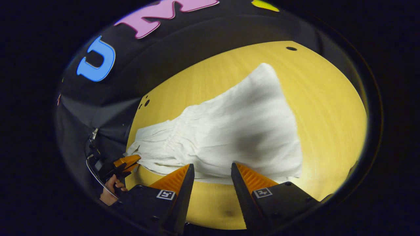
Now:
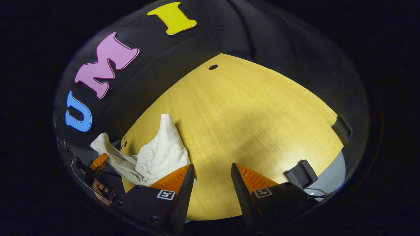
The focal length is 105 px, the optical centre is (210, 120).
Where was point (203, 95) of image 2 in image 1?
[290, 70]
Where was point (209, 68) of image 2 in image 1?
[285, 48]
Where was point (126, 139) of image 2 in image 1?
[149, 98]
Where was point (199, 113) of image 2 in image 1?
[290, 87]
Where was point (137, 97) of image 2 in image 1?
[189, 47]
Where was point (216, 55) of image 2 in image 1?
[287, 40]
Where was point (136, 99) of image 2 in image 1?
[186, 50]
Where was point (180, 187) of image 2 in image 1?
on the gripper
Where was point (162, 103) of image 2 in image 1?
[221, 63]
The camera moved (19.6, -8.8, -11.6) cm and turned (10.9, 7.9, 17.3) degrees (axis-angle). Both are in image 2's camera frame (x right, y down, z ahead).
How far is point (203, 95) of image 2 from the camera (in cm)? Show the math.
In image 1: (290, 70)
Lens distortion: too large to triangulate
Depth by eye ≈ 41.9 cm
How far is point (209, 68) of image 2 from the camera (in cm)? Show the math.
In image 1: (285, 48)
Lens distortion: too large to triangulate
Depth by eye ≈ 52.1 cm
